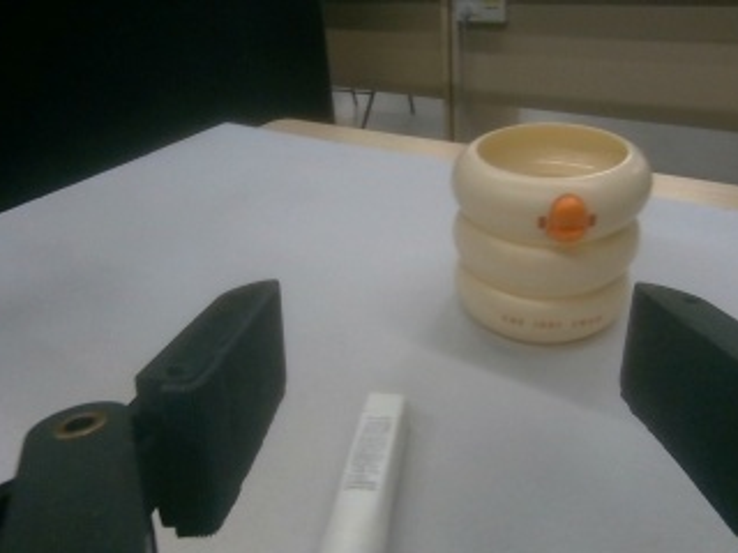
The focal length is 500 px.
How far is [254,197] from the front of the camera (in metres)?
0.484

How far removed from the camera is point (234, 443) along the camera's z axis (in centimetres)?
7.6

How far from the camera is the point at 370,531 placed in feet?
0.591

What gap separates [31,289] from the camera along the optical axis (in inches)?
15.25

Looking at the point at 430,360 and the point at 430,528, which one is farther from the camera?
the point at 430,360

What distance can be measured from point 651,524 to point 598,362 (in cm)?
9.0

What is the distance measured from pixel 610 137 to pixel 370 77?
1741 mm

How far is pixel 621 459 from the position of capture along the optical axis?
21.5cm

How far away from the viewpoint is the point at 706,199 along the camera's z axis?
44.0cm

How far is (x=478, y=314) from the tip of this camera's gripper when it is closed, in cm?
18.5

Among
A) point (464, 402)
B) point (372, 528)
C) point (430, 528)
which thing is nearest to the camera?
point (372, 528)

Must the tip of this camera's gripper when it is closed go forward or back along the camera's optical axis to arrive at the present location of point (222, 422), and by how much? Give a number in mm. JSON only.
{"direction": "back", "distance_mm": 39}

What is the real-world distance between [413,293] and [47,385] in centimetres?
22.2

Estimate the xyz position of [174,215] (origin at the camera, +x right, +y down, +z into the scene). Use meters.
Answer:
(-0.174, -0.055, 0.466)

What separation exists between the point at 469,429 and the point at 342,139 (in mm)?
491

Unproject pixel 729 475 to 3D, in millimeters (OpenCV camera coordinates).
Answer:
(52, 29, 68)

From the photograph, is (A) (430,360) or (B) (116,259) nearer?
(A) (430,360)

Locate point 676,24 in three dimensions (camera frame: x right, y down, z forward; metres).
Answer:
(0.860, -0.706, 1.327)

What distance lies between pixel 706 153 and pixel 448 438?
7.114ft

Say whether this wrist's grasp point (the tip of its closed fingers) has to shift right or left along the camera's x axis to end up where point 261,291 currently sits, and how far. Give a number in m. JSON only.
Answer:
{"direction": "left", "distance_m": 0.037}

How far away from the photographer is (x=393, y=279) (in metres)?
0.348

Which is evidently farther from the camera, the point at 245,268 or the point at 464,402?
the point at 245,268

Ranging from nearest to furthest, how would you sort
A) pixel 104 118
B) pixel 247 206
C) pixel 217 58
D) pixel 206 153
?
pixel 247 206, pixel 206 153, pixel 104 118, pixel 217 58

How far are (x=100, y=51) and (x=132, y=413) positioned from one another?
3.177ft

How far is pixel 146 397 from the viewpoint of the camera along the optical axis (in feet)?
0.221

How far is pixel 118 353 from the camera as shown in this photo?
316 mm

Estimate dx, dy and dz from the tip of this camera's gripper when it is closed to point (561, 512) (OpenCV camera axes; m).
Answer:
(0.062, 0.091, 0.088)
